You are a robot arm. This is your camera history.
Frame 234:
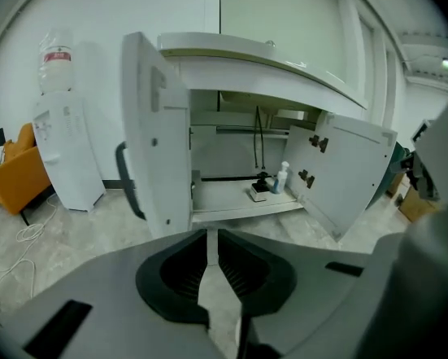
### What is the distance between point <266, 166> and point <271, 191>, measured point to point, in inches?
approx. 16 in

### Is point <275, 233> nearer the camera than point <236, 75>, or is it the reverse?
point <236, 75>

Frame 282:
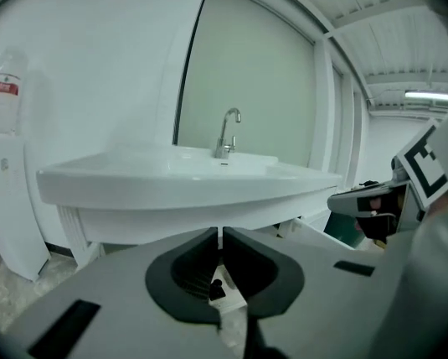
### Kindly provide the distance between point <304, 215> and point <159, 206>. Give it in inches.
approx. 18 in

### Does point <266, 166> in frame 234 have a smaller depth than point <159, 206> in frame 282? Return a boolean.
false

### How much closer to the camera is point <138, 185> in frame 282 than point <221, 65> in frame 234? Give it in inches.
4 in

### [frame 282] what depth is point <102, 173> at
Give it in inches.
approx. 5 in

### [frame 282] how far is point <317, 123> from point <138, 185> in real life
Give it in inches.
approx. 71 in

